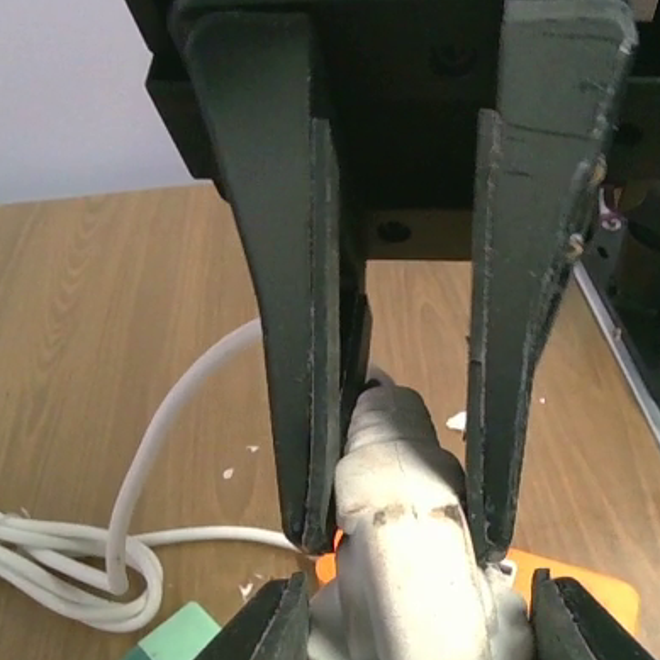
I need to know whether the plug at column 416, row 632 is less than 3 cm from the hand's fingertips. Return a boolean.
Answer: True
